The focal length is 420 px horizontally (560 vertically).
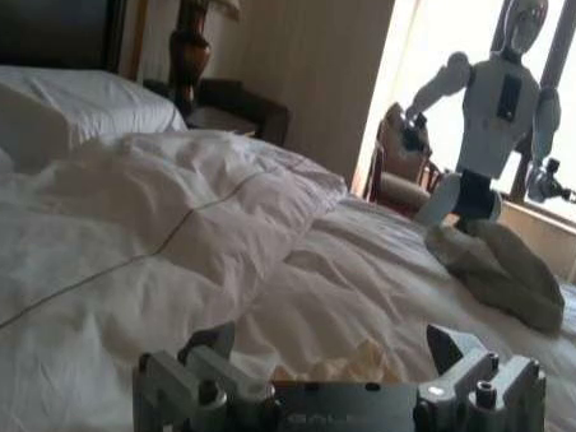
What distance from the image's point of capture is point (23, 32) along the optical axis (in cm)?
145.7

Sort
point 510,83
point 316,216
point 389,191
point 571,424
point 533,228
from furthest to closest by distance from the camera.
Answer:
point 533,228, point 389,191, point 510,83, point 316,216, point 571,424

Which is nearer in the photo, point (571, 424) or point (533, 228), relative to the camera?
point (571, 424)

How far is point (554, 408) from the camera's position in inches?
29.26

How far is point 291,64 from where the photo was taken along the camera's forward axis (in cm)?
343.7

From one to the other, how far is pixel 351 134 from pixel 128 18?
193.6 centimetres

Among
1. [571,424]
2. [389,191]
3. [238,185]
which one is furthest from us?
[389,191]

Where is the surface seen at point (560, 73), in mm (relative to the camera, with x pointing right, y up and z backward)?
(2818, 1108, -4066)

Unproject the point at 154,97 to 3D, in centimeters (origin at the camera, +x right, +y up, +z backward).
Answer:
(-51.2, 34.6, -162.2)

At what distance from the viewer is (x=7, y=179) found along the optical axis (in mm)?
787

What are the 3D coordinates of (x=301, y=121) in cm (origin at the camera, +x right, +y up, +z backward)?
(12.0, 59.8, -346.3)

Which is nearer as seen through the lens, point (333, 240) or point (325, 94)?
point (333, 240)

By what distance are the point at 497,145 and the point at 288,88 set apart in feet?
6.636

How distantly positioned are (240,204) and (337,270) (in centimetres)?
25.7

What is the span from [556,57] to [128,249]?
472.3 cm

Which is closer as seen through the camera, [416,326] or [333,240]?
[416,326]

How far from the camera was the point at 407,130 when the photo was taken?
159.3cm

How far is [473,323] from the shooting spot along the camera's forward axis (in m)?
0.981

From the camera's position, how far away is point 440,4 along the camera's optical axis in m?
4.173

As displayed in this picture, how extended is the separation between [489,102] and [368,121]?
1777mm

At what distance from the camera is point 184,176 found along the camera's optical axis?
952mm

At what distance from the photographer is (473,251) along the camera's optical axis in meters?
1.277

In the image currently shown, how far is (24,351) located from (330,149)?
3124 mm
